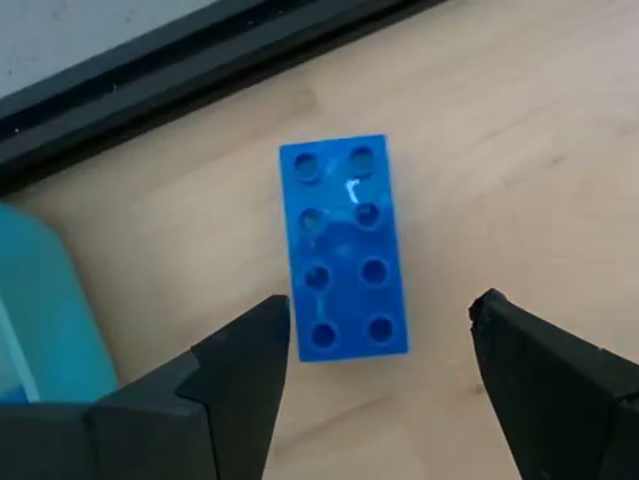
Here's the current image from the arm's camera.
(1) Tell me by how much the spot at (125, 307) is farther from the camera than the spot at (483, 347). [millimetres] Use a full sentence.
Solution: Measured from the camera, the spot at (125, 307) sits behind the spot at (483, 347) by 58 mm.
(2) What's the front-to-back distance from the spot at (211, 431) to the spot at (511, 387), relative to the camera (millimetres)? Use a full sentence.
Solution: Seen from the camera, the spot at (511, 387) lies further off than the spot at (211, 431) by about 23 mm.
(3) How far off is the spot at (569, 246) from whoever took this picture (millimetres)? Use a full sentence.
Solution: Relative to the camera, the spot at (569, 246) sits at a depth of 140 mm.
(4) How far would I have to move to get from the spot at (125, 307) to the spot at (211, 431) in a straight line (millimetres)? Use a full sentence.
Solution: A straight line from the spot at (125, 307) to the spot at (211, 431) would be 107 mm long.
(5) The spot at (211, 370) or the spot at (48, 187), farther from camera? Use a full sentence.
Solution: Between the spot at (211, 370) and the spot at (48, 187), the object deeper in the scene is the spot at (48, 187).
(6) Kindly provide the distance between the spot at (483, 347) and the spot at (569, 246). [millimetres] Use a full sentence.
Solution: The segment joining the spot at (483, 347) and the spot at (569, 246) has a length of 67 mm.
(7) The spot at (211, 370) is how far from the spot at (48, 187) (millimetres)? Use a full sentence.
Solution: From the spot at (48, 187) to the spot at (211, 370) it is 129 mm.
